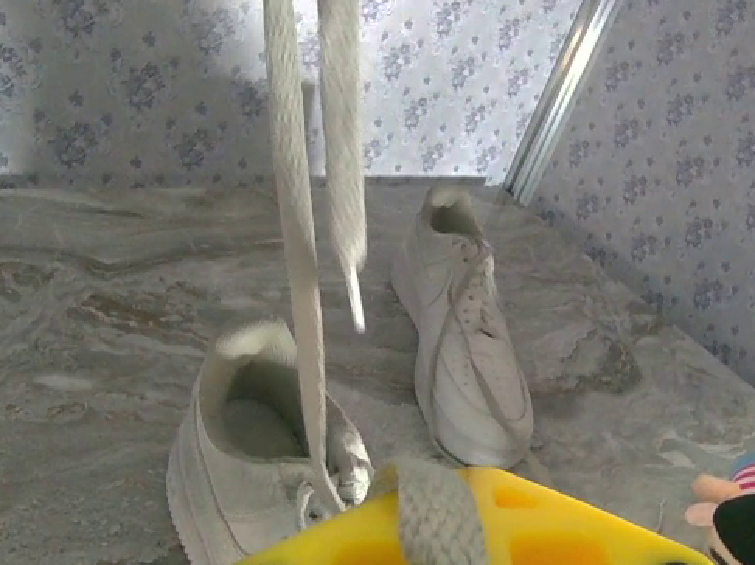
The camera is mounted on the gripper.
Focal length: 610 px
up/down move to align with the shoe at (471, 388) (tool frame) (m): 0.205 down
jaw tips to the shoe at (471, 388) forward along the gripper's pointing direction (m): 0.308
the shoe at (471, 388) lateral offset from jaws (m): 0.009 right
